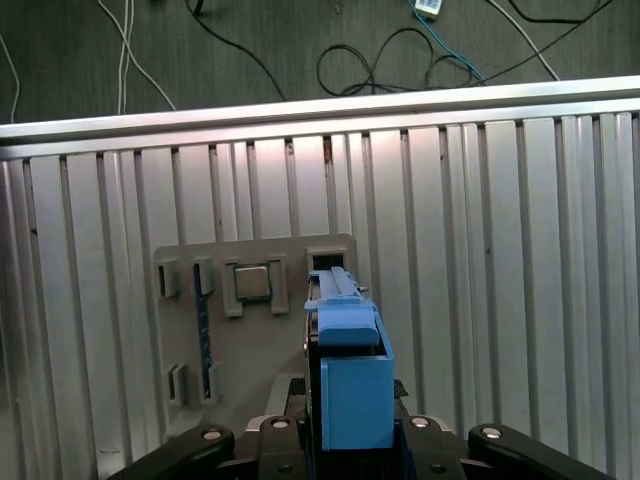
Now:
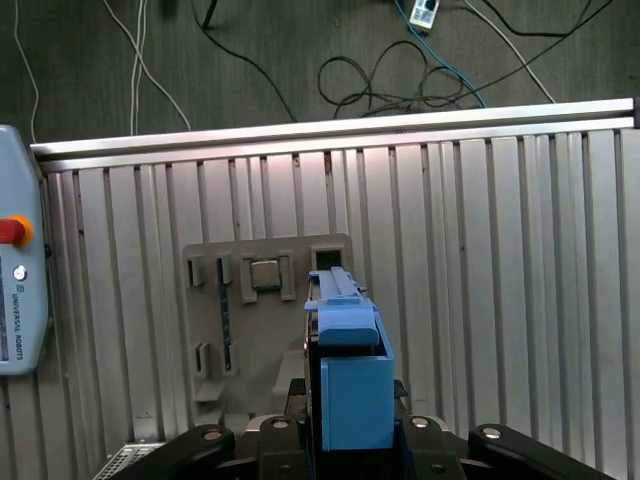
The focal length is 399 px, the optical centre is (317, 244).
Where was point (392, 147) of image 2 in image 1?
[404, 130]
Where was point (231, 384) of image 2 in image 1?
[211, 413]
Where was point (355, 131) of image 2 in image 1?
[360, 111]
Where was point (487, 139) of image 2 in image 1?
[518, 121]
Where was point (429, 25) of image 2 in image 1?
[435, 11]
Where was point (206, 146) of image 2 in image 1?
[184, 130]
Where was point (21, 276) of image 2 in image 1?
out of view
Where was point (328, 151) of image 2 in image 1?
[328, 135]
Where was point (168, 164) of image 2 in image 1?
[137, 151]
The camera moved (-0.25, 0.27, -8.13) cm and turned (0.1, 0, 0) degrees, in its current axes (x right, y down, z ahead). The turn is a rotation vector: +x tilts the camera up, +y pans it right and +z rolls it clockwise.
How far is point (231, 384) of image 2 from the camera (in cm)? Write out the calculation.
In image 1: (211, 413)
Lens distortion: small
Without the rotation = (211, 413) rotated by (-0.1, 0, 0) degrees = (211, 414)
Parallax in y = 414 - 384 = 30 px
Pixels from centre = 414 - 244 = 170 px
Depth = (focal length * move down - pixels from centre * move ahead) / parallax = (399 * 0.27 - 170 * (-8.13)) / 30 = (107.73 - (-1382.1)) / 30 = 1489.83 / 30 = 49.7 cm
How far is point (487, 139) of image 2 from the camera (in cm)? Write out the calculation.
In image 1: (518, 121)
Lens distortion: small
Without the rotation = (518, 121) rotated by (-0.1, 0, 0) degrees = (518, 122)
Parallax in x = 518 - 487 = 31 px
Pixels from centre = 518 - 317 = 201 px
Depth = (focal length * move right - pixels from centre * move ahead) / parallax = (399 * (-0.25) - 201 * (-8.13)) / 31 = (-99.75 - (-1634.13)) / 31 = 1534.38 / 31 = 49.5 cm
